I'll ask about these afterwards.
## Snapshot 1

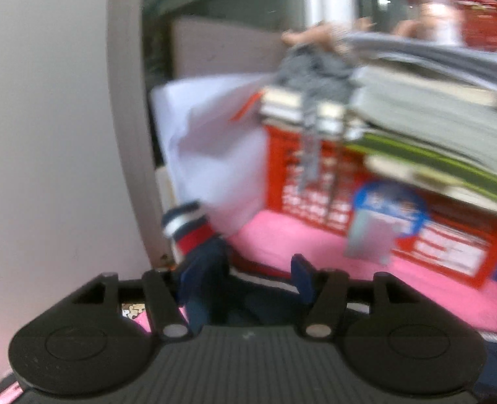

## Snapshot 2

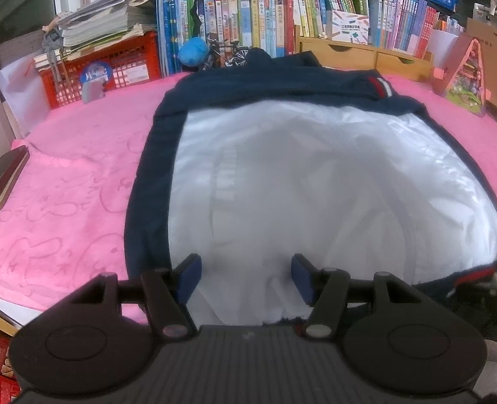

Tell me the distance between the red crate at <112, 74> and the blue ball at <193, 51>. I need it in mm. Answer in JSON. {"result_mm": 227}
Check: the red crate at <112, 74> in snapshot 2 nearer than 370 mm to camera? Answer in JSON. {"result": false}
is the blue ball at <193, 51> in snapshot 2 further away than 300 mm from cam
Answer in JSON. {"result": true}
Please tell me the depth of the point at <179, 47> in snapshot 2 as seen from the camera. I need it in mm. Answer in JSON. {"result_mm": 499}
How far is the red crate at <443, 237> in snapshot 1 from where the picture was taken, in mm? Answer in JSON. {"result_mm": 247}
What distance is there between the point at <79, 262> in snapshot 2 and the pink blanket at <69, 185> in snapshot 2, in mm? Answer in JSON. {"result_mm": 125}
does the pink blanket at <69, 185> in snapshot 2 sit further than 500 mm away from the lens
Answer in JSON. {"result": false}
